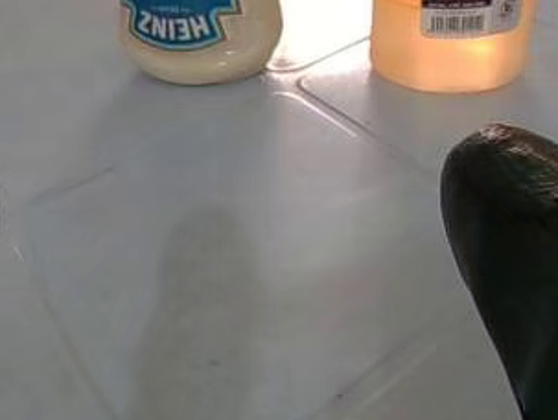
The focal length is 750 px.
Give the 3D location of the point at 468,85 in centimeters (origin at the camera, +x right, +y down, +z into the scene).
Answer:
(6.3, -4.2, 25.8)

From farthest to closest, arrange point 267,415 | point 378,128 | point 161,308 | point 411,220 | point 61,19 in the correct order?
point 61,19
point 378,128
point 411,220
point 161,308
point 267,415

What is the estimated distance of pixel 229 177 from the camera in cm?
22.4

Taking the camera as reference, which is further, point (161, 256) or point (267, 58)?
point (267, 58)

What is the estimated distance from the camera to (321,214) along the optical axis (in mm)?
209

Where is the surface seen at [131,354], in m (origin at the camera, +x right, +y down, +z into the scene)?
(-0.033, 0.032, 0.167)

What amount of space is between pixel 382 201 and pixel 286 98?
0.216 ft

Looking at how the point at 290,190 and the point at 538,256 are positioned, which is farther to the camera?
the point at 290,190

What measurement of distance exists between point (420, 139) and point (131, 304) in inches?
4.25

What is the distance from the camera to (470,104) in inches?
10.03

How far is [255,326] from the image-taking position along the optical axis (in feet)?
0.57

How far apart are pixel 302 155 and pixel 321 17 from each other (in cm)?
11.0

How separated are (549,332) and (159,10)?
205 mm

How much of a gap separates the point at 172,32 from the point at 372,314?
13.2 centimetres

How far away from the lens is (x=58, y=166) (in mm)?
229

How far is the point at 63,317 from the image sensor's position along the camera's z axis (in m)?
0.18

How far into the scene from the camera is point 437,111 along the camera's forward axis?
0.25 meters

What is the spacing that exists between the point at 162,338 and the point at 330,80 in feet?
0.44

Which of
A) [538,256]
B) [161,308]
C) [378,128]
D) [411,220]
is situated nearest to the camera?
[538,256]

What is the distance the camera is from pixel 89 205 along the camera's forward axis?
0.698ft

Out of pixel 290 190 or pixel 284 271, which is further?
pixel 290 190

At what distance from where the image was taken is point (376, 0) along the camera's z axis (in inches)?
10.28

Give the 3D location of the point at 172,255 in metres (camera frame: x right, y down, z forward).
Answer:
(-0.028, 0.012, 0.195)
